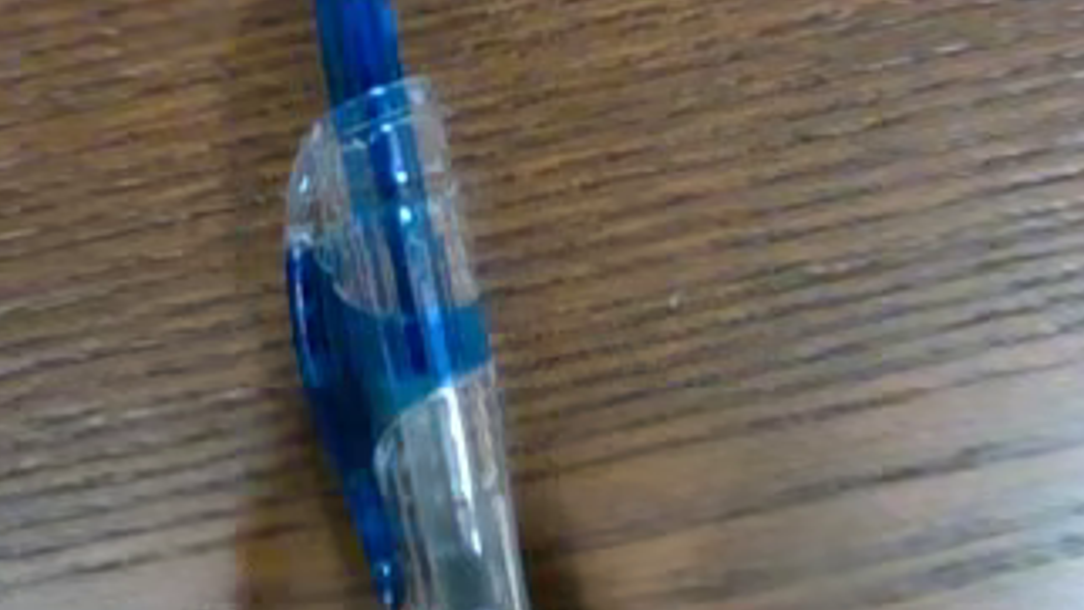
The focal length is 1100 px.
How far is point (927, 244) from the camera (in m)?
0.094
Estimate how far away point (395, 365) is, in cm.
8.6
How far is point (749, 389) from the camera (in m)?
0.097
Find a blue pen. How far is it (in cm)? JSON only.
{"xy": [378, 274], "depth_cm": 8.5}
